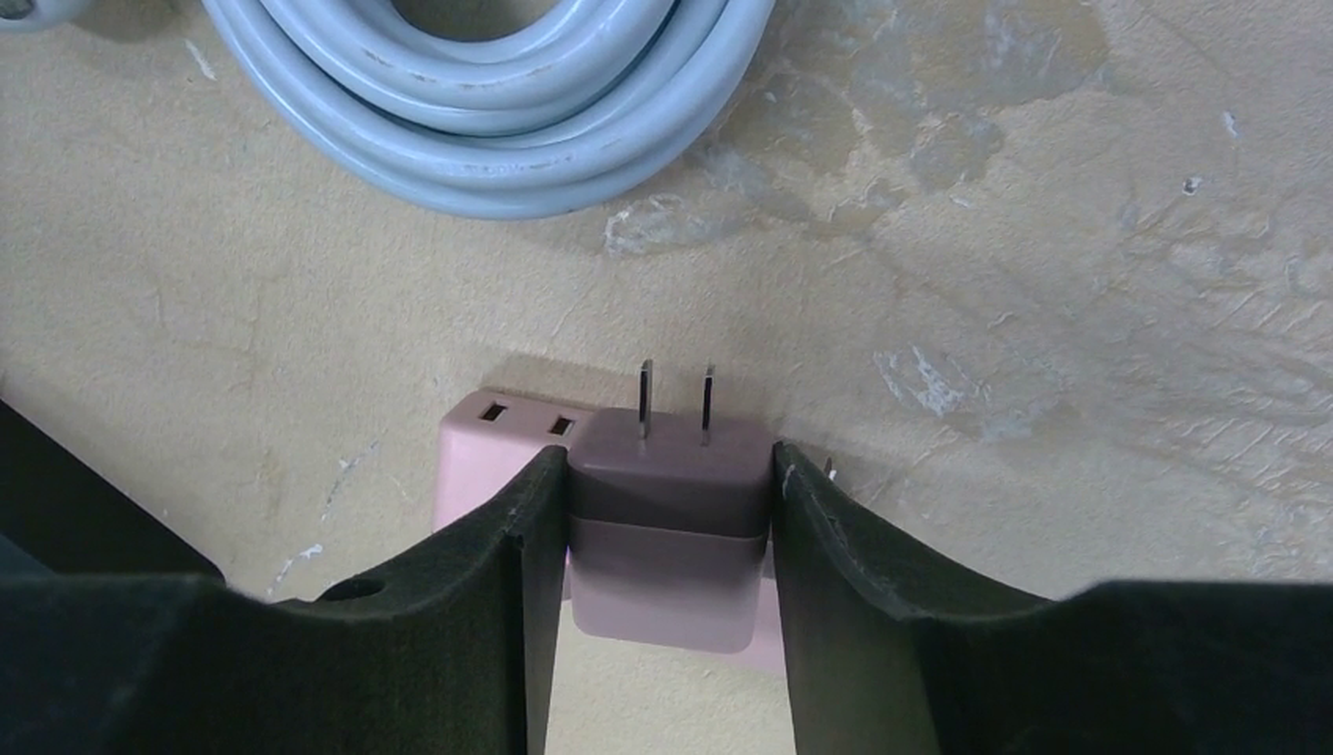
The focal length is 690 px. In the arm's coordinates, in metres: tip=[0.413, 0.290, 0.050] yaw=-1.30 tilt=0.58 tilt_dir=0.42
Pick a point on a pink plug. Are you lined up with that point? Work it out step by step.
Pink plug: at (672, 472)
Going straight down, the gripper lands at: (671, 458)
Offset right in the picture ≈ 0.002 m
Offset up in the picture ≈ 0.005 m (as if seen from straight overhead; perspective puts the point's pixel below the landing spot)
Picture right, in the arm's axes = (cos(yaw), sin(yaw)) = (cos(-1.30), sin(-1.30)) = (0.267, -0.964)
Picture up, in the arm's axes = (-sin(yaw), cos(yaw)) = (0.964, 0.267)
Move = offset right * picture right + offset up * picture up = 0.002 * (0.267, -0.964) + 0.005 * (0.964, 0.267) = (0.005, -0.001) m
New position = tip + move = (0.413, 0.290) + (0.005, -0.001) = (0.418, 0.289) m
Length of the move = sqrt(0.005^2 + (-0.001)^2) = 0.005 m
Lined up (within 0.02 m)? 0.005 < 0.02, so yes
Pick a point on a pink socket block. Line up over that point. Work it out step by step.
Pink socket block: at (491, 449)
Going straight down, the gripper lands at: (671, 458)
Offset right in the picture ≈ -0.045 m
Offset up in the picture ≈ -0.004 m
Picture right, in the arm's axes = (cos(yaw), sin(yaw)) = (cos(-1.30), sin(-1.30)) = (0.267, -0.964)
Picture up, in the arm's axes = (-sin(yaw), cos(yaw)) = (0.964, 0.267)
Move = offset right * picture right + offset up * picture up = -0.045 * (0.267, -0.964) + (-0.004) * (0.964, 0.267) = (-0.016, 0.042) m
New position = tip + move = (0.413, 0.290) + (-0.016, 0.042) = (0.397, 0.332) m
Length of the move = sqrt((-0.016)^2 + 0.042^2) = 0.045 m
Already lined up (within 0.02 m)? 0.045 >= 0.02, so no
